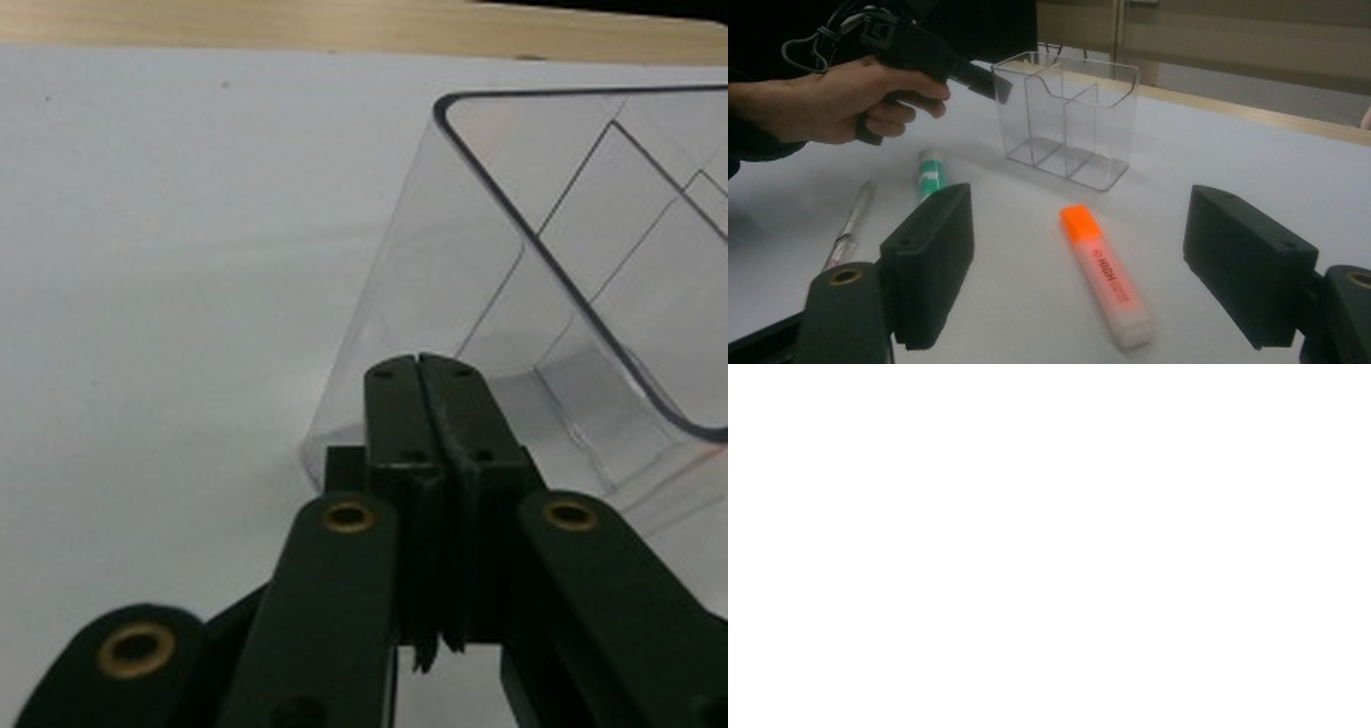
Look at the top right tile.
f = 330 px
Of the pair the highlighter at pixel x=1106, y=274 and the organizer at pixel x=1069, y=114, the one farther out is the organizer.
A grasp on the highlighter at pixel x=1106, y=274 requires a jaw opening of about 1 in.
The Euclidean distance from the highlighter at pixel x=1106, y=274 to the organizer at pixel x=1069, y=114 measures 5 in.
